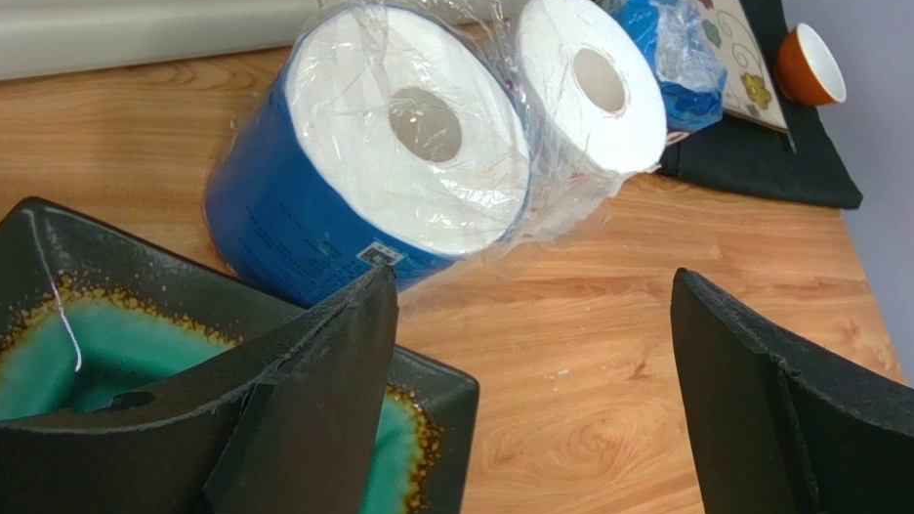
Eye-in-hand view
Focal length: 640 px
The axial distance from the jaws to the green dish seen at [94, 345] is 25 mm.
Relative to the end effector, the green dish falls on the left.
